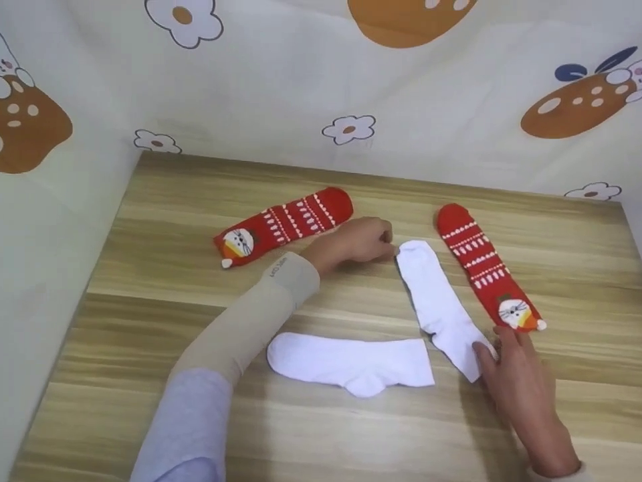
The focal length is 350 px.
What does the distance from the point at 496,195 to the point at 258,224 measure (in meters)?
0.485

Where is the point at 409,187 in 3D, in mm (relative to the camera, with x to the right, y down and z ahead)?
(181, -108, 717)

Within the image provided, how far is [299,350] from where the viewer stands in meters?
0.547

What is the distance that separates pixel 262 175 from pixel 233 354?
1.282 ft

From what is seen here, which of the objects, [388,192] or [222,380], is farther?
[388,192]

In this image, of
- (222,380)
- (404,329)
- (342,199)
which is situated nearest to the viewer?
(222,380)

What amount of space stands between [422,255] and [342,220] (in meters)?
0.159

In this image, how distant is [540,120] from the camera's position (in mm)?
542

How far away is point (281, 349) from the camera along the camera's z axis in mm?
545

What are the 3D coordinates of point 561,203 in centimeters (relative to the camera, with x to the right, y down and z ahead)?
(49.0, -7.7, 72.9)

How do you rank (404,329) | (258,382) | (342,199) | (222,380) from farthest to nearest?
(342,199) > (404,329) > (258,382) > (222,380)

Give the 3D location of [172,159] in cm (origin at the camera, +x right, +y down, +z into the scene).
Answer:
(-30.3, -16.5, 69.9)

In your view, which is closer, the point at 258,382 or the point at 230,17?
the point at 230,17

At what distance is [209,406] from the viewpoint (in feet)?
1.124

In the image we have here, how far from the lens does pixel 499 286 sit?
632 mm

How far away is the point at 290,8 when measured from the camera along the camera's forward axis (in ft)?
1.268

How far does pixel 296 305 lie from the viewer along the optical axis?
0.473m

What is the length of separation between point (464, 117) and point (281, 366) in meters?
0.476

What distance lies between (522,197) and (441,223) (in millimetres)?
194

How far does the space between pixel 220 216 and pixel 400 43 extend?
420 millimetres

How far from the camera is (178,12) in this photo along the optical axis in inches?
15.44

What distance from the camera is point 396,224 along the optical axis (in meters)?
0.672

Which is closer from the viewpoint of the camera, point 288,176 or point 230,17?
point 230,17
